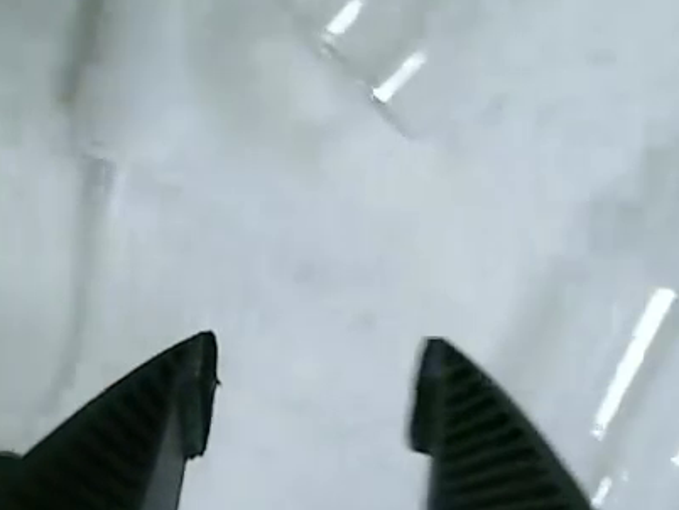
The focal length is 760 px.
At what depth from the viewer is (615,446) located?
22.3 centimetres

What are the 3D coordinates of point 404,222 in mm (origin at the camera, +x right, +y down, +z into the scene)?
(16, -8, 195)

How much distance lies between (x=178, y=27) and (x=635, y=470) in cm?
17.5

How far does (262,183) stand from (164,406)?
0.086m

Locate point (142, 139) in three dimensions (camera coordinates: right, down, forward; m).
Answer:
(-0.047, -0.028, 0.181)

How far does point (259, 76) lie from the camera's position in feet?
0.585

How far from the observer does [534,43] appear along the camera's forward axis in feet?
0.598

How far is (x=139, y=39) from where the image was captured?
172mm

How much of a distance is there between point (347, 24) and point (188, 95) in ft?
0.131

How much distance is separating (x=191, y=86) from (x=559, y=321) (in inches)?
4.48

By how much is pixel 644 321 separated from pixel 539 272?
0.033 meters

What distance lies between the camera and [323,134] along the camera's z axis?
185mm

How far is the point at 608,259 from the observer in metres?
0.203

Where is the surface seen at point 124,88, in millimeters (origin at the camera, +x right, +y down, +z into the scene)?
(-50, -39, 176)

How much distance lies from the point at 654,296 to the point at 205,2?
0.136 metres

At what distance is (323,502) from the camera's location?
223mm

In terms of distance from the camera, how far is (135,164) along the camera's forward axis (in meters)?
0.183

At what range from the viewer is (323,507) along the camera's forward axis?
0.734ft
